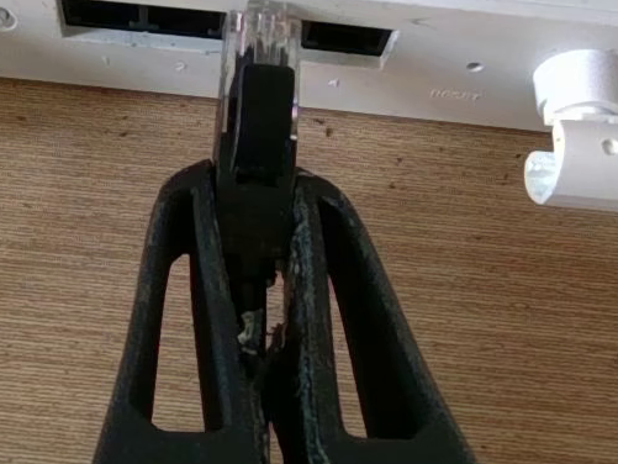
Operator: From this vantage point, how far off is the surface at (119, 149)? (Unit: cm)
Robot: roughly 15.4 cm
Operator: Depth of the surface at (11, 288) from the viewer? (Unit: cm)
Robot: roughly 14.0 cm
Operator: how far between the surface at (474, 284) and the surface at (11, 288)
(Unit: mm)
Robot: roughly 87 mm
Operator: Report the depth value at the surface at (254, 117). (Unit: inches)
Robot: roughly 4.6 in
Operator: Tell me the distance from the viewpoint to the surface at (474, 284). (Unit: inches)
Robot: roughly 6.1 in
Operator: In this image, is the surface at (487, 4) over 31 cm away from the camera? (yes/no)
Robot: no
